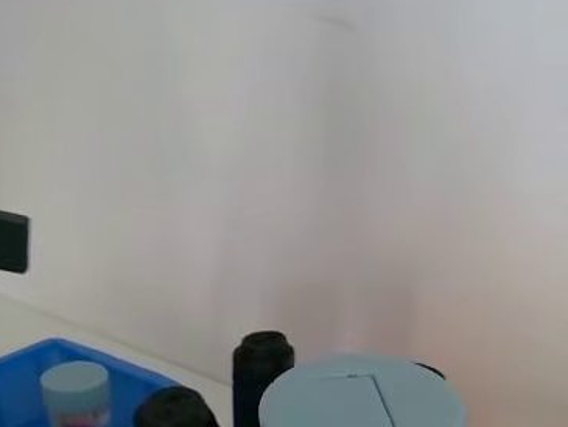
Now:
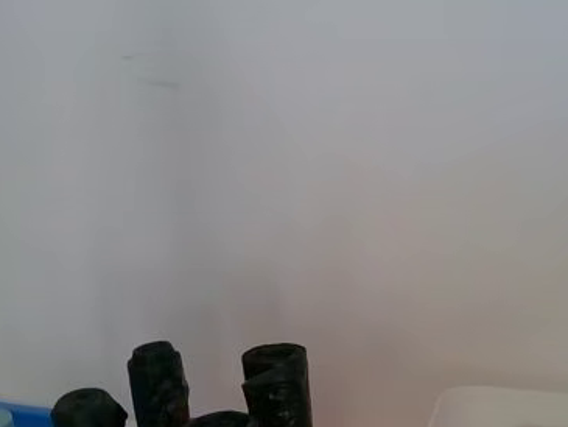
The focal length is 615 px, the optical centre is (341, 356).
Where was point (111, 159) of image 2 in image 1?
[254, 103]
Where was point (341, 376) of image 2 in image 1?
[470, 395]
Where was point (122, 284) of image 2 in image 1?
[244, 244]
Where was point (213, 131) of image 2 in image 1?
[376, 86]
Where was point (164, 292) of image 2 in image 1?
[287, 261]
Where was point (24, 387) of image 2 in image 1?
[130, 330]
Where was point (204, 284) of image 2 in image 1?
[333, 261]
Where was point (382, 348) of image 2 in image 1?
[526, 374]
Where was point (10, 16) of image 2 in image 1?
out of view
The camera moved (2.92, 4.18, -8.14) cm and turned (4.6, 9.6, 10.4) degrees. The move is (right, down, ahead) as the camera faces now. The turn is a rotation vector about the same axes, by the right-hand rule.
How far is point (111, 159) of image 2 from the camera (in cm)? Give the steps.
In image 1: (254, 103)
Lens distortion: small
Corrected for the turn = (254, 103) rotated by (-4.6, -9.6, -10.4) degrees = (109, 178)
Disparity in y = 178 - 159 = 19 px
Pixels from centre = 178 - 356 = -178 px
Depth = (focal length × move down - pixels from centre × move ahead) / disparity = (615 × 4.18 - (-178) × (-8.14)) / 19 = (2570.7 - 1448.92) / 19 = 1121.78 / 19 = 59.0 cm
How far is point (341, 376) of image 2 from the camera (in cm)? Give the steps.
In image 1: (470, 395)
Lens distortion: small
Corrected for the turn = (470, 395) rotated by (-4.6, -9.6, -10.4) degrees = (375, 429)
Disparity in y = 429 - 376 = 53 px
Pixels from centre = 429 - 356 = 73 px
Depth = (focal length × move down - pixels from centre × move ahead) / disparity = (615 × 4.18 - 73 × (-8.14)) / 53 = (2570.7 - (-594.22)) / 53 = 3164.92 / 53 = 59.7 cm
